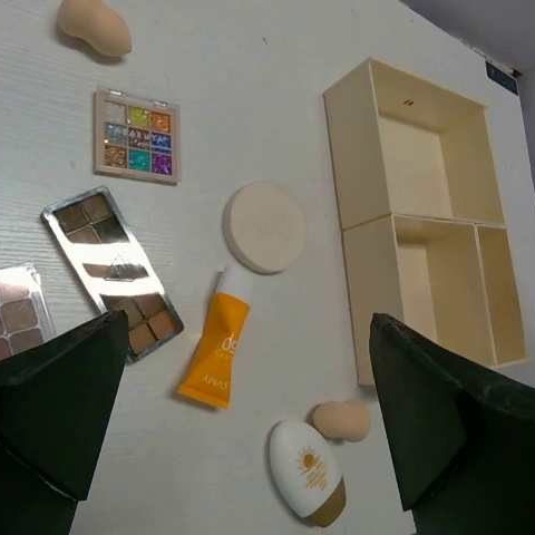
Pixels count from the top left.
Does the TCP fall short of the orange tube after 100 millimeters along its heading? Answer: No
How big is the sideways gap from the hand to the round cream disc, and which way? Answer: Right by 6 millimeters
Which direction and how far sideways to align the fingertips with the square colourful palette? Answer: Left by 99 millimeters
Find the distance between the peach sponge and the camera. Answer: ~407 millimeters
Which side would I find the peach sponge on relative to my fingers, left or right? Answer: Right
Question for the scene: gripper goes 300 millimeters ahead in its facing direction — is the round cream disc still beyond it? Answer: No
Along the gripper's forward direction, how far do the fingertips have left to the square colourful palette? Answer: ~235 millimeters
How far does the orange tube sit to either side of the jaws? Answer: Left by 30 millimeters
